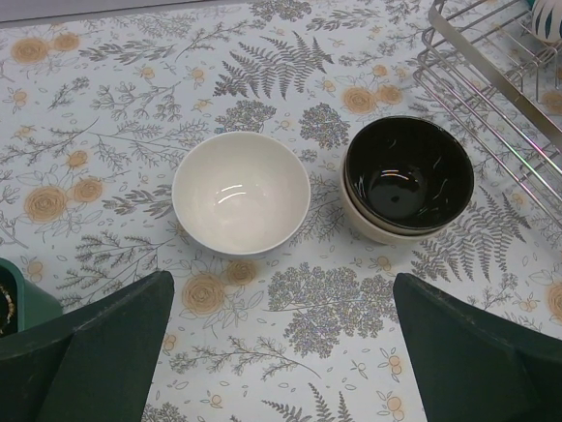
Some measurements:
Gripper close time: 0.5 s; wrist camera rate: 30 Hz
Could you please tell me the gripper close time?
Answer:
The gripper close time is 0.5 s.
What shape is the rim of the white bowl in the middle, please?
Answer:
Its rim is round, looking slightly oval from this angle.
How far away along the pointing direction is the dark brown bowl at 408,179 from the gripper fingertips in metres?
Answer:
approx. 0.198m
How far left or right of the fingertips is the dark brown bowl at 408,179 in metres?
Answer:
0.120m right
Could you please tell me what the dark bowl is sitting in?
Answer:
Another, lighter-coloured bowl.
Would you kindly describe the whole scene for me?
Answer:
Bowls sit on a pale surface printed with ferns, leaves and orange-brown flowers, one of them white and empty and another dark and glossy. A metal wire rack is at the upper right, and part of a green object shows at the left edge. Two dark gripper fingers reach in from the bottom corners.
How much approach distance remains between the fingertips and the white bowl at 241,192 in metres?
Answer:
approx. 0.187m
